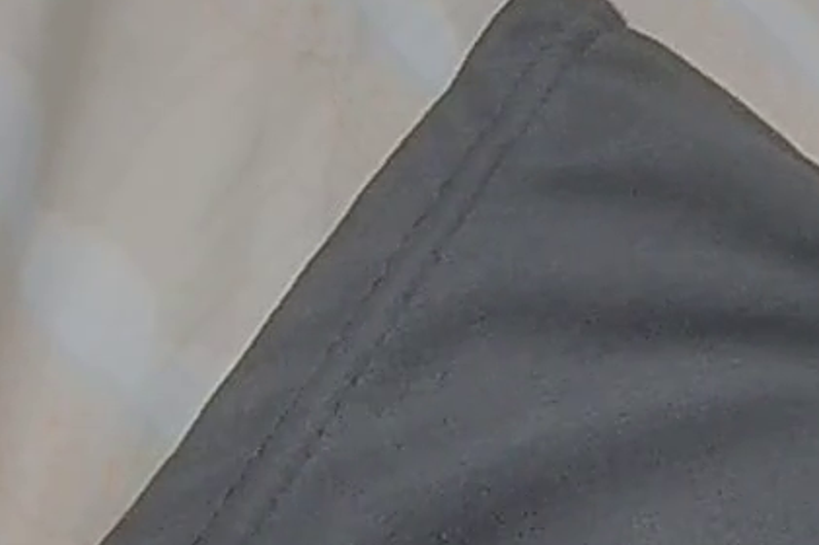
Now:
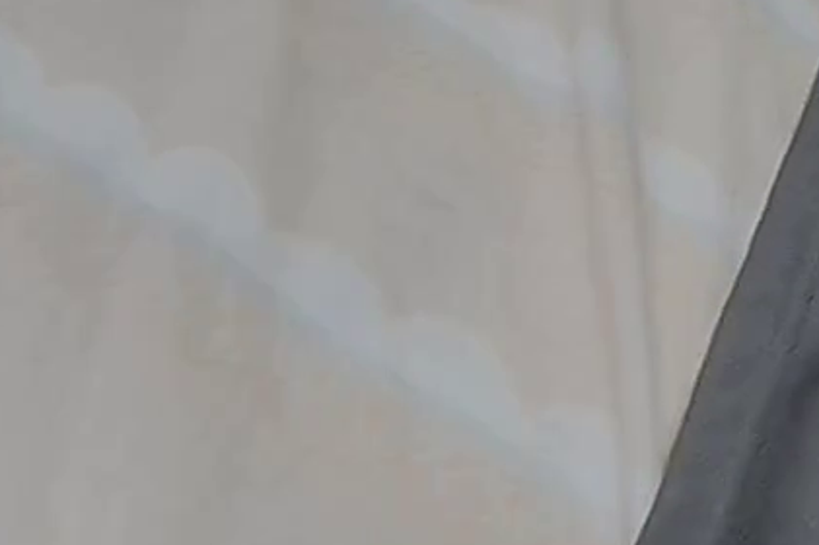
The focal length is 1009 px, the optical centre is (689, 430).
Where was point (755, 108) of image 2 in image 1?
[276, 185]
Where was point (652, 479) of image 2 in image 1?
out of view
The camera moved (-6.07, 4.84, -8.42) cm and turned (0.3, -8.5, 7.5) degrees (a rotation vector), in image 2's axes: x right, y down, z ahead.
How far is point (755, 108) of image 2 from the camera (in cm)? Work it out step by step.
In image 1: (276, 185)
Lens distortion: too large to triangulate
Estimated depth ≈ 23.6 cm
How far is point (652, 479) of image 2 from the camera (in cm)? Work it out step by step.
In image 1: out of view, so can't triangulate
Estimated depth ≈ 18.7 cm
